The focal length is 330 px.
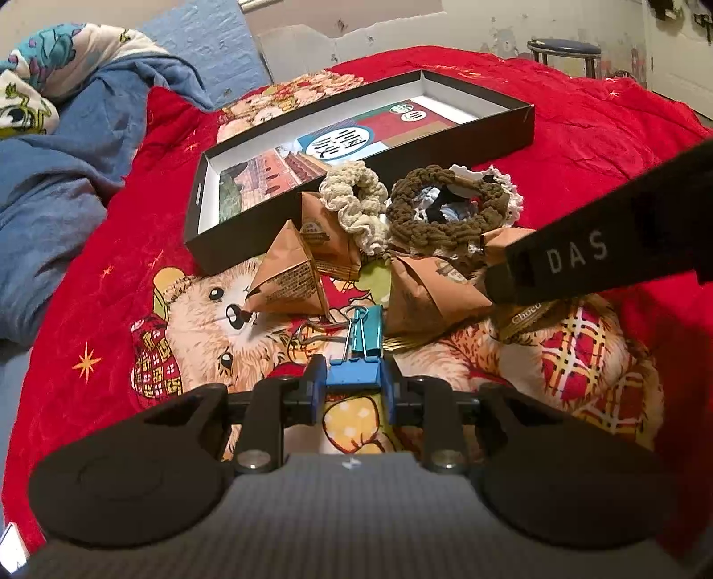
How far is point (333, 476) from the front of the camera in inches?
2.22

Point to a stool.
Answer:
[562, 50]

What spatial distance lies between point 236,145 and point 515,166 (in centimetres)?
33.2

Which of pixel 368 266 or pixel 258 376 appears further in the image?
pixel 368 266

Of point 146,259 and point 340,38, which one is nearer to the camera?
point 146,259

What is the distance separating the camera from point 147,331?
0.211m

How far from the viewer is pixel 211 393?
0.089 meters

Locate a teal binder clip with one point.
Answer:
[367,331]

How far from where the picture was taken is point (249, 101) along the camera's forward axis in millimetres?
632

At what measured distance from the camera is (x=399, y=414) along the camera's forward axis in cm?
9.7

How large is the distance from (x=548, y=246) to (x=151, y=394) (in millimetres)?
228

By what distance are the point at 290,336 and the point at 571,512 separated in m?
0.173

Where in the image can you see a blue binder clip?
(354,377)

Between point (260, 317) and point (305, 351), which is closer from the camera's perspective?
point (305, 351)

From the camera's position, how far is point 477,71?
467 millimetres

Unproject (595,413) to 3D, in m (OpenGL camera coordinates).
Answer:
(0.108, -0.058, -0.110)

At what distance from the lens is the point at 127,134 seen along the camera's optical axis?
56.6cm

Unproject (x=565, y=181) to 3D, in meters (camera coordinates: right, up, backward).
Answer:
(0.172, 0.082, -0.219)

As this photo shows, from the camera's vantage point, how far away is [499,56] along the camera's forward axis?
1.111 metres

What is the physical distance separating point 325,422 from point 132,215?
0.426 metres
